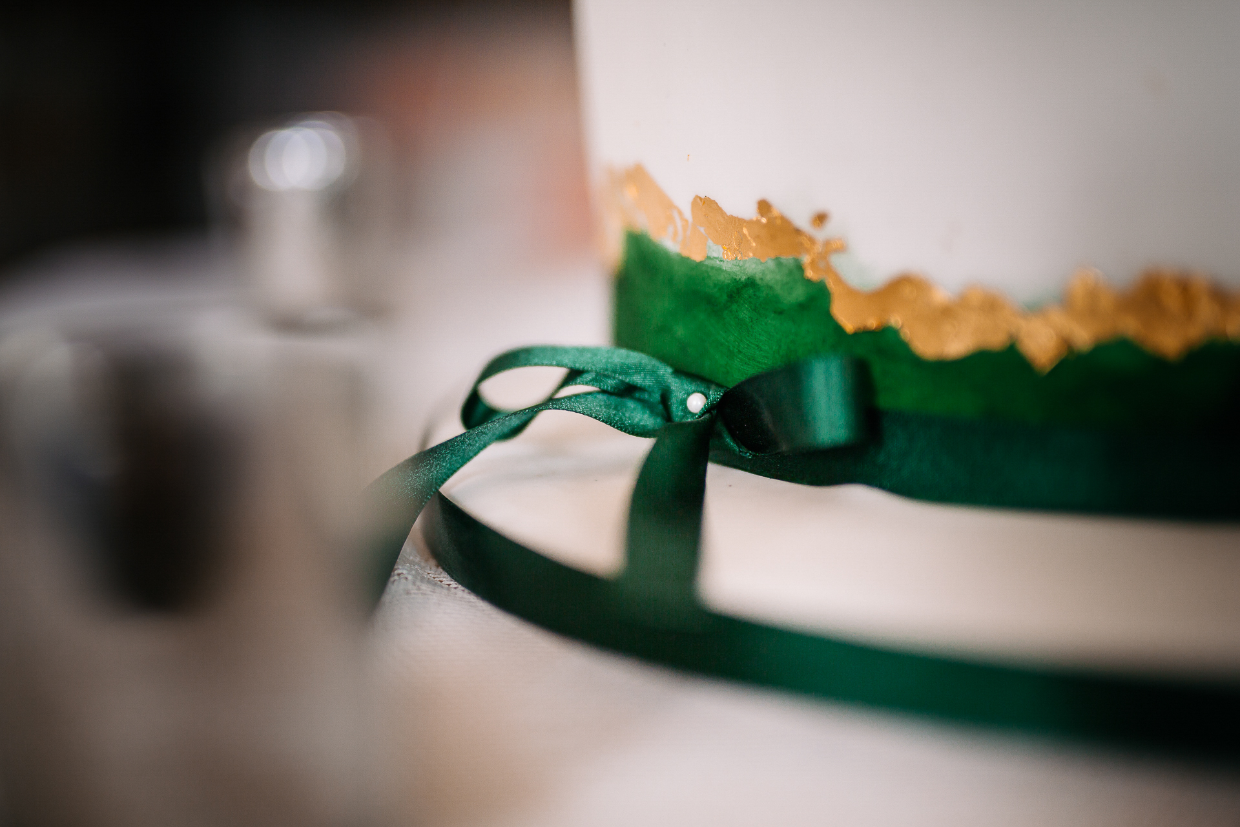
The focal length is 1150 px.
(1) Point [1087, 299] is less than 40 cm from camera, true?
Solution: Yes
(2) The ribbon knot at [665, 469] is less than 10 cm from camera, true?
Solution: No
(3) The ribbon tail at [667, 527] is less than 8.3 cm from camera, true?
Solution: No
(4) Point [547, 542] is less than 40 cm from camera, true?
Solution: Yes
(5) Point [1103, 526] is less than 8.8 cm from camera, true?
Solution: No
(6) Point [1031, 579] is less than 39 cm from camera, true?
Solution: Yes
